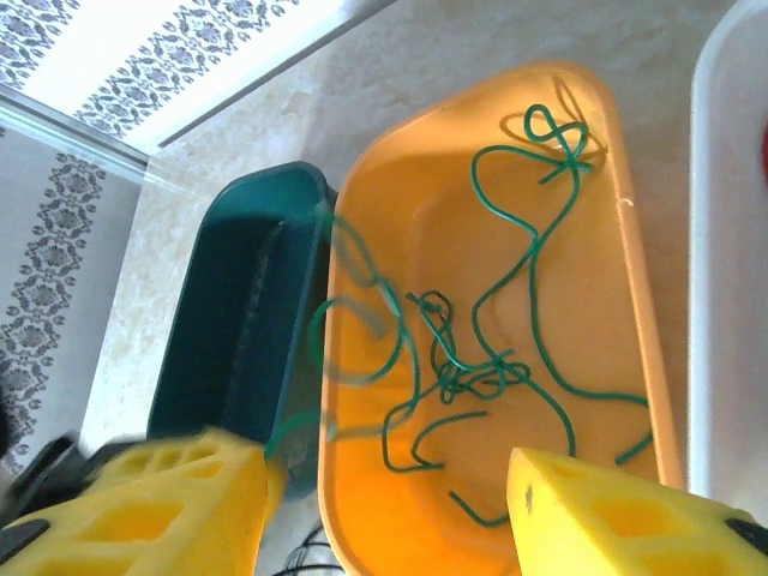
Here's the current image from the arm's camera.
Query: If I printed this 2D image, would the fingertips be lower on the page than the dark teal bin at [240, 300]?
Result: Yes.
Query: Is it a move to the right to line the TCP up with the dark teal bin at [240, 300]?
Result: No.
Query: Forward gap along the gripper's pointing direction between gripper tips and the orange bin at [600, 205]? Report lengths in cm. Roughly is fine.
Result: 17
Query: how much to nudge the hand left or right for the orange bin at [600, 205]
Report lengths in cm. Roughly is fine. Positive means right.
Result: 11
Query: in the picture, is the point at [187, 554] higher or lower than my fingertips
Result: Lower.
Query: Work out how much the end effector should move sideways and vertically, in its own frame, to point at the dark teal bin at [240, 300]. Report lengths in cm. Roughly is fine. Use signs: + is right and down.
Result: [-13, 12]
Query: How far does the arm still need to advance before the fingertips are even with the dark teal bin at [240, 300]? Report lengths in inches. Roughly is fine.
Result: 12
